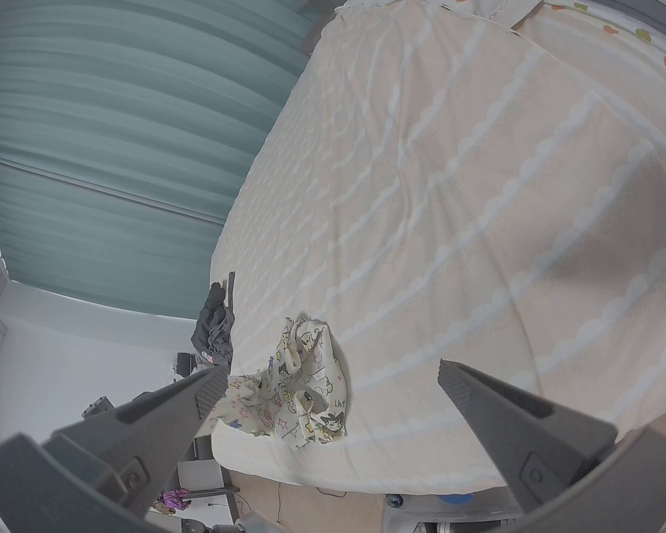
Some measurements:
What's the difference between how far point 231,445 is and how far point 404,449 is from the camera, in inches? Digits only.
18.6

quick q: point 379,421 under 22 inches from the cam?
Yes

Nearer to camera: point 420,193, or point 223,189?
point 420,193

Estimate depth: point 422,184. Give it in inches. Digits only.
10.8

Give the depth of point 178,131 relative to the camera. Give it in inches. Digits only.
44.6

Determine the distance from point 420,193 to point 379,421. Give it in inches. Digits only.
12.3

